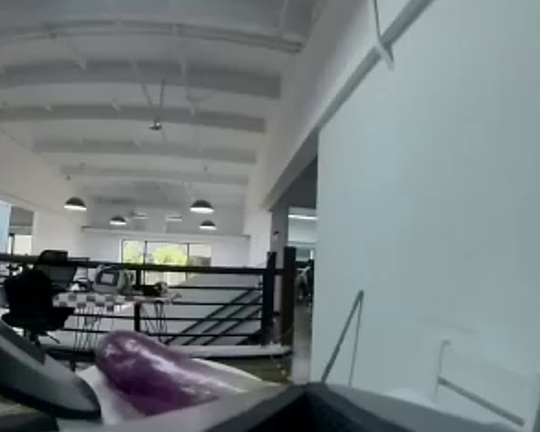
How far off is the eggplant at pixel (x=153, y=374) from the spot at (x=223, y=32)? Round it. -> roughly 3.2 m
